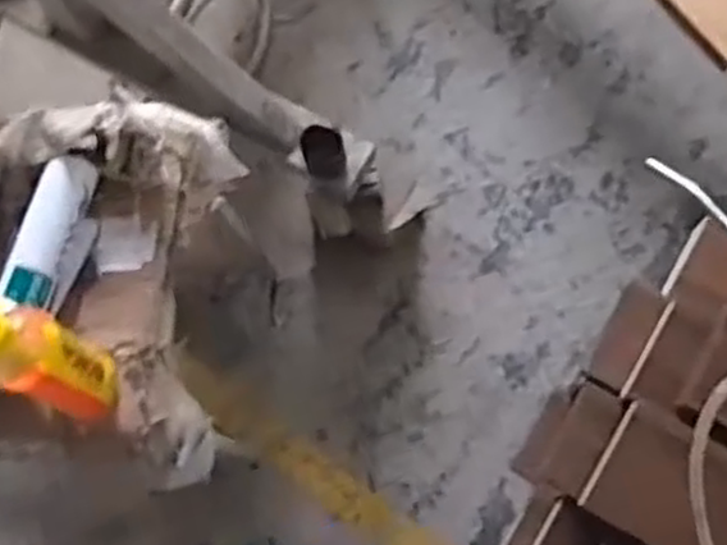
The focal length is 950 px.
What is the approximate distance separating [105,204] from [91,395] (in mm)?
206

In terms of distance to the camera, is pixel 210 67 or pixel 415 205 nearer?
pixel 210 67

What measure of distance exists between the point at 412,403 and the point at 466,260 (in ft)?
0.78

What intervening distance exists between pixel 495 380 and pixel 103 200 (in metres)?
0.74

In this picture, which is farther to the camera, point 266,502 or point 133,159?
point 266,502

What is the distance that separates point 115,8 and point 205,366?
56.2cm

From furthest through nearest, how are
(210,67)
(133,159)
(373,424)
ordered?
1. (373,424)
2. (210,67)
3. (133,159)

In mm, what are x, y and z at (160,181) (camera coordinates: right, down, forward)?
(-199, -90, 929)

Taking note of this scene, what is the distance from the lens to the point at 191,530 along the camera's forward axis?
1434 millimetres

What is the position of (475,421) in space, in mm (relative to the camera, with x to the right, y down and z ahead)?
(171, 227, 1457)

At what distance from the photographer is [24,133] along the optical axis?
91.5 cm

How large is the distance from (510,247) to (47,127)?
2.625ft

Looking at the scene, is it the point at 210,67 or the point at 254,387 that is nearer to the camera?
the point at 210,67

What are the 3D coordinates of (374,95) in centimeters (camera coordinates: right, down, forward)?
(1.8, -29.4, 157.3)

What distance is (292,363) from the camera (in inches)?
59.97

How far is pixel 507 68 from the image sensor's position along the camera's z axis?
158.4cm

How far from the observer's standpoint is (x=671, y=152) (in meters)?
1.52

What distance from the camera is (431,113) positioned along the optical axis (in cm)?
158.4

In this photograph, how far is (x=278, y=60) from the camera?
163.5 centimetres

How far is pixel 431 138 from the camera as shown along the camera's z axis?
157.7 cm

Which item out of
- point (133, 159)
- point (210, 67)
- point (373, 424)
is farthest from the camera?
point (373, 424)

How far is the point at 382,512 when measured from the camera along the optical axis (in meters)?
1.41

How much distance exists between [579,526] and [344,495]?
426 millimetres
